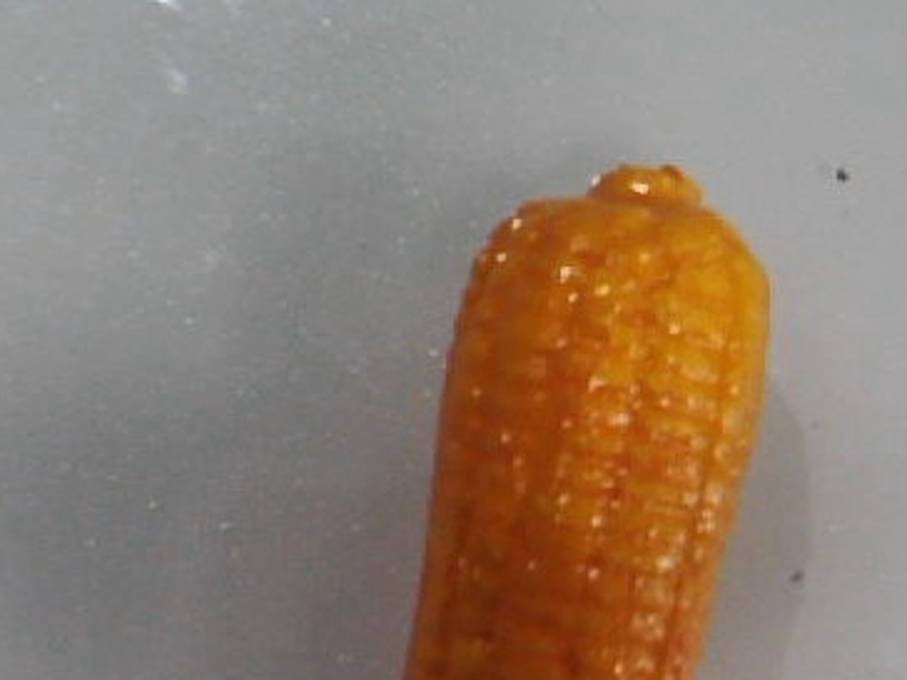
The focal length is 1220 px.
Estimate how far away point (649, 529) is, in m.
0.15
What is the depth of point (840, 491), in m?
0.20
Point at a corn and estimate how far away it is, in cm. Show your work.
Pixel: (609, 357)
Opposite edges: (418, 611), (698, 654)
Span in the image = √((698 - 418)² + (654 - 611)²) = 283 px
Physical span ≈ 3.7 cm
Distance from the camera = focal length · physical span / span in the image = 1220 · 3.7 / 283 = 16.0 cm
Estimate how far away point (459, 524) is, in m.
0.16
